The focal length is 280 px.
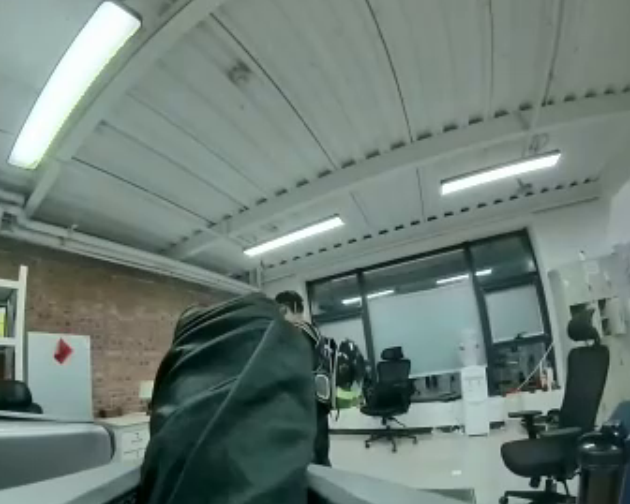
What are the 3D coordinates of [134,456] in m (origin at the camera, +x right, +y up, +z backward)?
(-1.556, -1.810, -1.734)

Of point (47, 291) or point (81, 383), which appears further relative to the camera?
point (47, 291)

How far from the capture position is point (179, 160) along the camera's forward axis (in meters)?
2.290

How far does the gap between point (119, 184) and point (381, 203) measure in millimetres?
2943

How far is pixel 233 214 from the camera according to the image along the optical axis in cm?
328.2

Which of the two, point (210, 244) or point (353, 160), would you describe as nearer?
point (353, 160)

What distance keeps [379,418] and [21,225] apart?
16.281 ft

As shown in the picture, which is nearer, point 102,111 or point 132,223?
point 102,111

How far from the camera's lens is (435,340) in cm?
411.6

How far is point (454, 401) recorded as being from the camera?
3539 millimetres

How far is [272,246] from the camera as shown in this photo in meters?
3.414

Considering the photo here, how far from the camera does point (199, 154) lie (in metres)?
2.310

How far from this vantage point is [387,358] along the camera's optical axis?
12.606 ft

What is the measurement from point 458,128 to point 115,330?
4.029 meters

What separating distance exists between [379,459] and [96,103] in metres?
4.016

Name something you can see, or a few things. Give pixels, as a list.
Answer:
- umbrella (229,467)

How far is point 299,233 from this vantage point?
3.238 metres

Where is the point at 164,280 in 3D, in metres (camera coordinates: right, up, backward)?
(-2.045, -0.321, -3.512)
